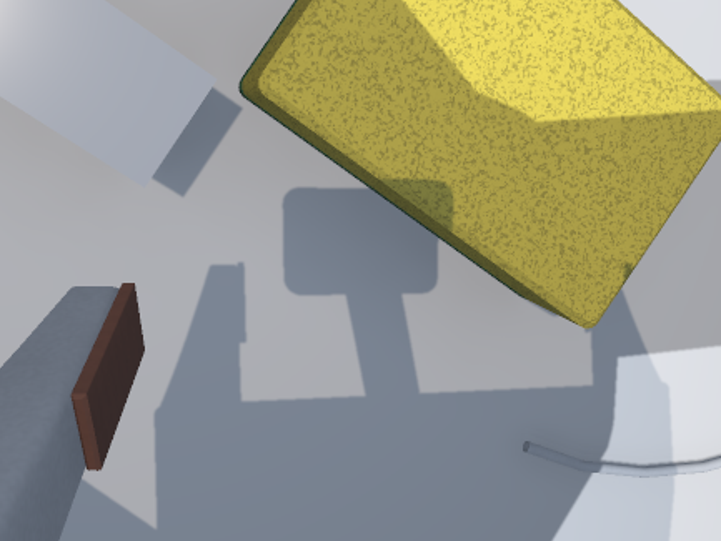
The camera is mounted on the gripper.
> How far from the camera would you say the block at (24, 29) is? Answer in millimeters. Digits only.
154
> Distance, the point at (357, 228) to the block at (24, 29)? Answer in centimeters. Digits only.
10.3
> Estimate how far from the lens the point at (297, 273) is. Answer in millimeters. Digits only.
221
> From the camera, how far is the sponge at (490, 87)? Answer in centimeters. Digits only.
18.6
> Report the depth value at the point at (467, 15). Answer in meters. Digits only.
0.181
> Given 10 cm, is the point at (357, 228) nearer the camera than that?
No
